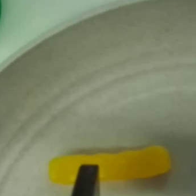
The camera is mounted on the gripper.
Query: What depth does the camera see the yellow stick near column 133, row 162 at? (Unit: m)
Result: I'd estimate 0.181m.
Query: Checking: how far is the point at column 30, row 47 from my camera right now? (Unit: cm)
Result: The camera is 17.8cm from the point at column 30, row 47.
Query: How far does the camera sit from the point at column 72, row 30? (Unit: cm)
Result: That's 17.8cm.
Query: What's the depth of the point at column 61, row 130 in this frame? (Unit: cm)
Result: It's about 19.8cm away.
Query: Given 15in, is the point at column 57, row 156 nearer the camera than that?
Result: Yep
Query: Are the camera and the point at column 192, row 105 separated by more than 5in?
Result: Yep
